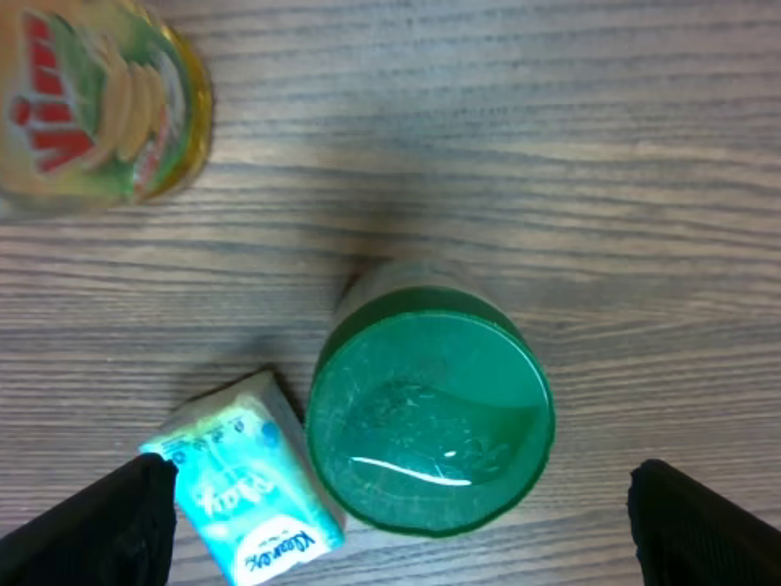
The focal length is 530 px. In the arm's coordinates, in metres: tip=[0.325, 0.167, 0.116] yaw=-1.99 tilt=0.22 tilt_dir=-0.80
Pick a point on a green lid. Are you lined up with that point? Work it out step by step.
Green lid: at (431, 406)
Going straight down, the gripper lands at: (403, 404)
Gap right in the picture ≈ 0.007 m
Gap up in the picture ≈ -0.001 m
Picture right, in the arm's axes = (cos(yaw), sin(yaw)) = (cos(-1.99), sin(-1.99)) = (-0.407, -0.913)
Picture up, in the arm's axes = (-sin(yaw), cos(yaw)) = (0.913, -0.407)
Move = gap right * picture right + gap up * picture up = 0.007 * (-0.407, -0.913) + (-0.001) * (0.913, -0.407) = (-0.004, -0.006) m
New position = tip + move = (0.325, 0.167) + (-0.004, -0.006) = (0.321, 0.161) m
Length of the move = sqrt((-0.004)^2 + (-0.006)^2) = 0.007 m
Lined up (within 0.02 m)? 0.007 < 0.02, so yes
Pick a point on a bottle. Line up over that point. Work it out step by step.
Bottle: at (56, 100)
Going straight down, the gripper lands at: (403, 404)
Gap right in the picture ≈ -0.071 m
Gap up in the picture ≈ 0.068 m
Picture right, in the arm's axes = (cos(yaw), sin(yaw)) = (cos(-1.99), sin(-1.99)) = (-0.407, -0.913)
Picture up, in the arm's axes = (-sin(yaw), cos(yaw)) = (0.913, -0.407)
Move = gap right * picture right + gap up * picture up = -0.071 * (-0.407, -0.913) + 0.068 * (0.913, -0.407) = (0.091, 0.037) m
New position = tip + move = (0.325, 0.167) + (0.091, 0.037) = (0.416, 0.204) m
Length of the move = sqrt(0.091^2 + 0.037^2) = 0.098 m
Already lined up (within 0.02 m)? 0.098 >= 0.02, so no
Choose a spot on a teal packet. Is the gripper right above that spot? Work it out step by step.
Teal packet: at (266, 518)
Going straight down, the gripper lands at: (403, 404)
Gap right in the picture ≈ -0.049 m
Gap up in the picture ≈ -0.076 m
Picture right, in the arm's axes = (cos(yaw), sin(yaw)) = (cos(-1.99), sin(-1.99)) = (-0.407, -0.913)
Picture up, in the arm's axes = (-sin(yaw), cos(yaw)) = (0.913, -0.407)
Move = gap right * picture right + gap up * picture up = -0.049 * (-0.407, -0.913) + (-0.076) * (0.913, -0.407) = (-0.049, 0.076) m
New position = tip + move = (0.325, 0.167) + (-0.049, 0.076) = (0.276, 0.243) m
Length of the move = sqrt((-0.049)^2 + 0.076^2) = 0.090 m
Lined up (within 0.02 m)? 0.090 >= 0.02, so no
